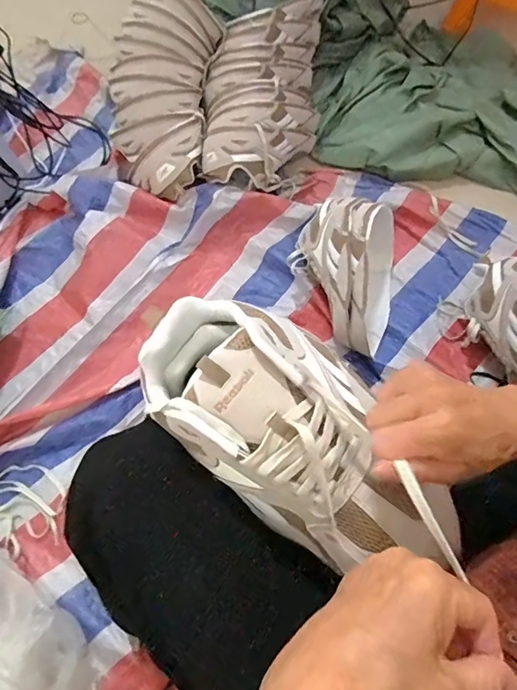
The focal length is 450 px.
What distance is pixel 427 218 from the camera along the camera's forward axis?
0.86 metres

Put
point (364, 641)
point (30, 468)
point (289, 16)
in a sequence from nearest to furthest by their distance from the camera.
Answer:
point (364, 641) → point (30, 468) → point (289, 16)

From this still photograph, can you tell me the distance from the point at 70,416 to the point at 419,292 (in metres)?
0.65

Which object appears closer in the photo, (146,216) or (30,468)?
(30,468)

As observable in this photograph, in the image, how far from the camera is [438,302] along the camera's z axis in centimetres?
80.6

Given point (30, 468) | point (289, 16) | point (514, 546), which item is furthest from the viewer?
point (289, 16)

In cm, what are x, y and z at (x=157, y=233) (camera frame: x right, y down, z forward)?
(-19.9, -22.3, 87.4)

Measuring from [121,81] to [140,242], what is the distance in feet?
1.01

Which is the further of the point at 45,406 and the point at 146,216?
the point at 146,216

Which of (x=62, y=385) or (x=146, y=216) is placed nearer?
(x=62, y=385)

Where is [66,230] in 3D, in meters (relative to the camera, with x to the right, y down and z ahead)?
(-0.378, -0.227, 0.875)

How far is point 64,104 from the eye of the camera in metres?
1.04

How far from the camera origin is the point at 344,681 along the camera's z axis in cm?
19.1

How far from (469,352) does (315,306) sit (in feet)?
0.92

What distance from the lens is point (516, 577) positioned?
307 millimetres

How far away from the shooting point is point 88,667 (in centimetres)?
61.5

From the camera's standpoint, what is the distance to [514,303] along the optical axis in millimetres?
670

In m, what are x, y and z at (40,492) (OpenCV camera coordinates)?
(-0.331, 0.223, 0.702)

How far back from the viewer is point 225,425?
0.32 m

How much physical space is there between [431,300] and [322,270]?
22.5 centimetres

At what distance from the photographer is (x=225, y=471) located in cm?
34.5

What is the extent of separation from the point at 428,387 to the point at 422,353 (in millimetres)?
522

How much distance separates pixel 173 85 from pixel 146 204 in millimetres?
232
